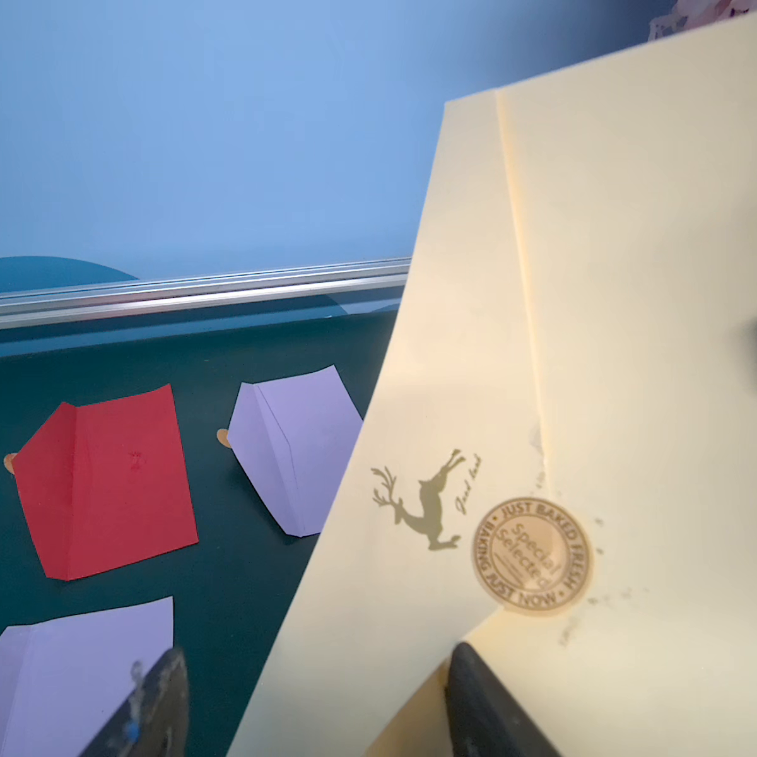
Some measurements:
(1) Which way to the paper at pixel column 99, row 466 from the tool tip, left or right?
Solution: It's left for the paper at pixel column 99, row 466.
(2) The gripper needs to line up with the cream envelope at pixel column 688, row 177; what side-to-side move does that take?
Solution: About 10.2 cm to the right.
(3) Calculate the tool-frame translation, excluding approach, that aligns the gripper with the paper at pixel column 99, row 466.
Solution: Move 22.1 cm to the left and 15.3 cm down.
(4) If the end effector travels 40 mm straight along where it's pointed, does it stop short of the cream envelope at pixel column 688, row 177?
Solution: Yes.
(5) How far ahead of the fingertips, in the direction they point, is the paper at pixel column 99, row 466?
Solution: About 30.1 cm, forward only.
